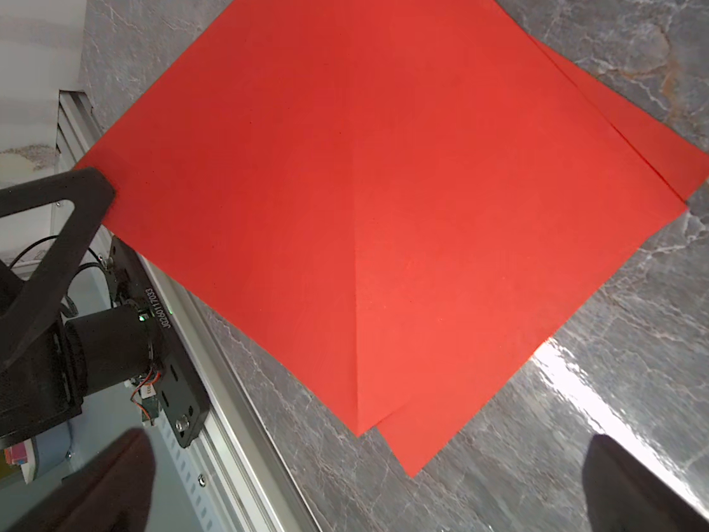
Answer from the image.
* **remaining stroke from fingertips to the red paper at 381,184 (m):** 0.127
